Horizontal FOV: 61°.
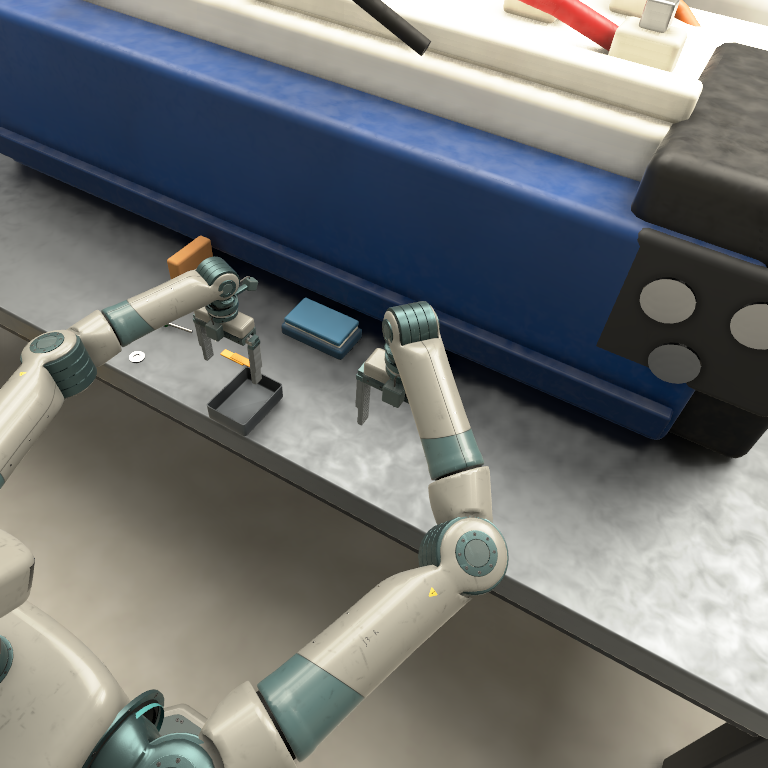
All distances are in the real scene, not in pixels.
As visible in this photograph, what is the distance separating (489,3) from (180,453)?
1.766m

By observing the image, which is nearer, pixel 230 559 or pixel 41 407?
pixel 41 407

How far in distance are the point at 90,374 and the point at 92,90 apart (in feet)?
3.261

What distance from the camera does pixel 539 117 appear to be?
4.483 ft

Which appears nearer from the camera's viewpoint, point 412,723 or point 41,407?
point 41,407

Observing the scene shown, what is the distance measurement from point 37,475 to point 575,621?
1.905 meters

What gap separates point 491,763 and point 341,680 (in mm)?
1306

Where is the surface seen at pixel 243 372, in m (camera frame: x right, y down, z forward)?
(-0.340, -0.028, 1.565)

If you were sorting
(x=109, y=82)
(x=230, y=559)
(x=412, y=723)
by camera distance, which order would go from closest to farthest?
(x=109, y=82) < (x=412, y=723) < (x=230, y=559)

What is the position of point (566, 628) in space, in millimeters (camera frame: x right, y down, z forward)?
(367, 492, 1304)

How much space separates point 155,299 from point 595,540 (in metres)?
1.017

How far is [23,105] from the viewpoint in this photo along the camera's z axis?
6.317 ft

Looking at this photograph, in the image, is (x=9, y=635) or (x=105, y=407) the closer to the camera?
(x=9, y=635)

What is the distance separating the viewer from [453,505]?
0.860 meters

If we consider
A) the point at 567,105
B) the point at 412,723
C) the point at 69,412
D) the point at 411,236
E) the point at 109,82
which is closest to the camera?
the point at 567,105

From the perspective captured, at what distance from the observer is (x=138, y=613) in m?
1.994

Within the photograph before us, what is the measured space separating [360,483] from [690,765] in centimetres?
112.2

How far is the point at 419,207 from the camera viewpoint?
1.445 meters

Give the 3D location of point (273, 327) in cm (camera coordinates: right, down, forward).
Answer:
(-29.5, -15.1, 172.8)

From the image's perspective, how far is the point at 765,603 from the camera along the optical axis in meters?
1.300

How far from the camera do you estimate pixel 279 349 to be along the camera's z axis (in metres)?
1.676

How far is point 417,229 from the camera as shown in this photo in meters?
1.487

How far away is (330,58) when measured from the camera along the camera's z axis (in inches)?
59.96
